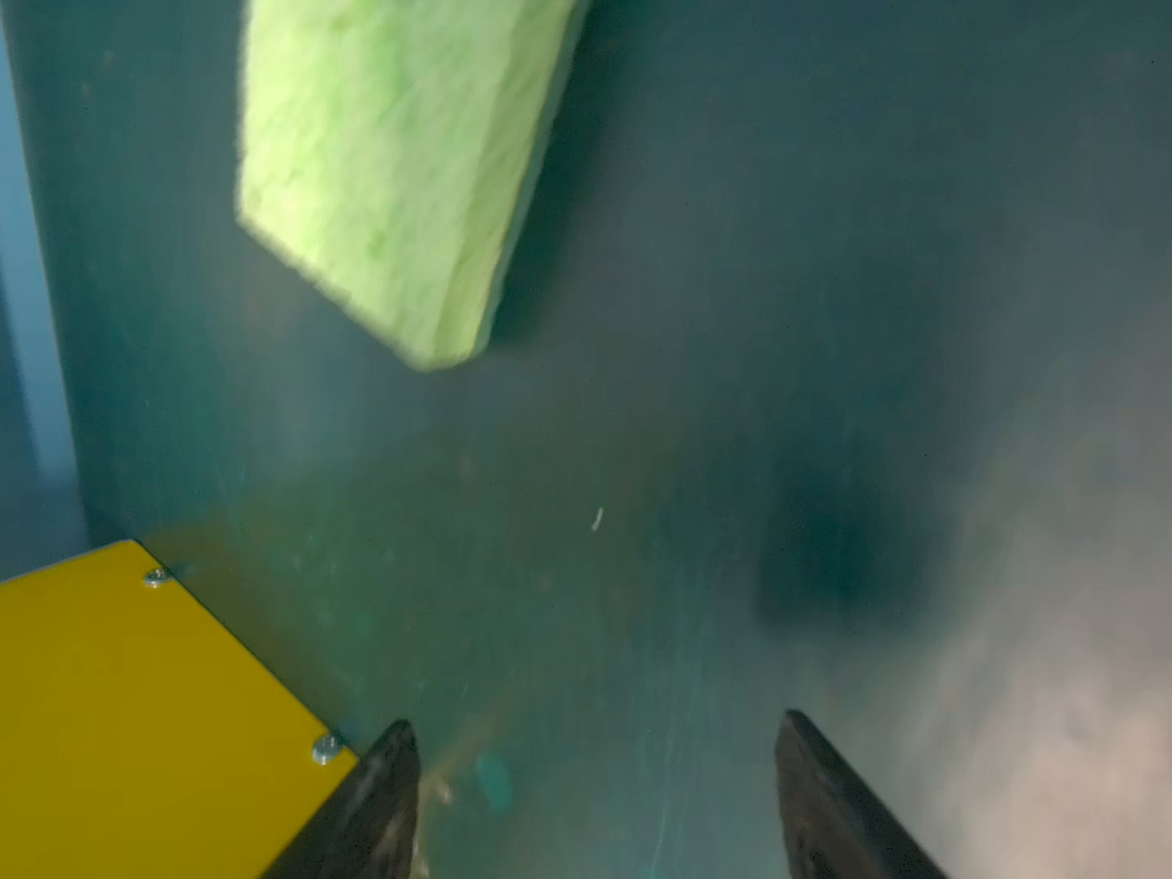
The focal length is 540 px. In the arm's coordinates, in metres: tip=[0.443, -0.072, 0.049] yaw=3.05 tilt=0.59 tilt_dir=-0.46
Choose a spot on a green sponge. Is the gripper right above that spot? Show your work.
Green sponge: at (398, 101)
Where the gripper would land: (662, 635)
Offset right in the picture ≈ -0.049 m
Offset up in the picture ≈ 0.105 m
Picture right, in the arm's axes = (cos(yaw), sin(yaw)) = (cos(3.05), sin(3.05)) = (-0.996, 0.091)
Picture up, in the arm's axes = (-sin(yaw), cos(yaw)) = (-0.091, -0.996)
Move = offset right · picture right + offset up · picture up = -0.049 · (-0.996, 0.091) + 0.105 · (-0.091, -0.996) = (0.039, -0.109) m
Target = tip + move = (0.443, -0.072) + (0.039, -0.109) = (0.482, -0.181) m
Distance to move = √(0.039² + (-0.109)²) = 0.116 m
Lined up (within 0.02 m)? 0.116 ≥ 0.02, so no
